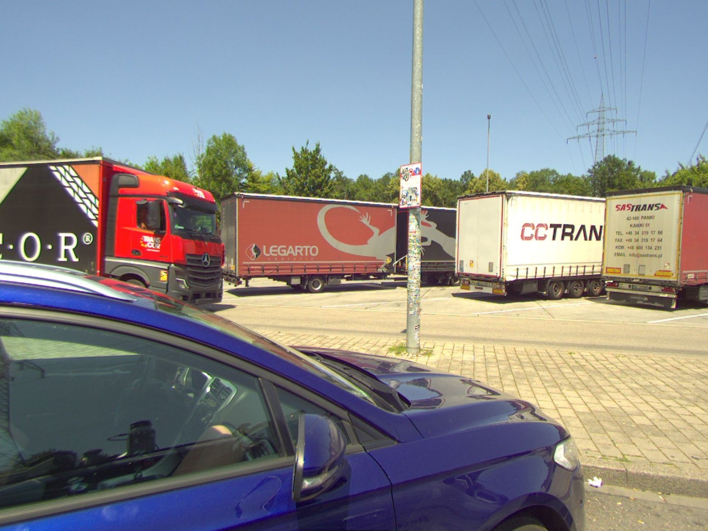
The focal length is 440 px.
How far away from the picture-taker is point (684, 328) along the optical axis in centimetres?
1056

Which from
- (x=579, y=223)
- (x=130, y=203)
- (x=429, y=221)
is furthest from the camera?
(x=429, y=221)

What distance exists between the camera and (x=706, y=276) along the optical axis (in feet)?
50.4

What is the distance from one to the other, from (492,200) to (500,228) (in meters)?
1.03

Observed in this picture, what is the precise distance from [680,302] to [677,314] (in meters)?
3.28

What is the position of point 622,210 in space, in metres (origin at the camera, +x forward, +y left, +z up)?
(15.63, -9.66, 1.89)

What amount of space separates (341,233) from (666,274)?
482 inches

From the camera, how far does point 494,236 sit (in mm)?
16096

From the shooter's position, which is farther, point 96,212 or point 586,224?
point 586,224

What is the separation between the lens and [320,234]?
1919 centimetres

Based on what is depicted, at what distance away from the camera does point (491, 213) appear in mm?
16115

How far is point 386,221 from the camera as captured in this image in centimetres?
2086

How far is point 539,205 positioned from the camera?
16.7m

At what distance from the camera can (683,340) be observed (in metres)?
8.59

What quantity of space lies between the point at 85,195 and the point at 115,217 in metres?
1.15

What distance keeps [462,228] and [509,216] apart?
2.06 meters

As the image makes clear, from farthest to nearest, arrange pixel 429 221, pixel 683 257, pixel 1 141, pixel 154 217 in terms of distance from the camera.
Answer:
pixel 1 141
pixel 429 221
pixel 683 257
pixel 154 217

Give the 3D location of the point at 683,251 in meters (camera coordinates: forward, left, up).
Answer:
(14.41, -10.94, 0.46)

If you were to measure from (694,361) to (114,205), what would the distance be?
12.8 metres

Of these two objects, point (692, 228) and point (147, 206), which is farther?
point (692, 228)

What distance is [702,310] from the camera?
1412cm

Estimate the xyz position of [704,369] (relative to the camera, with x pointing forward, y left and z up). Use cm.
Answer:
(573, -464, -132)
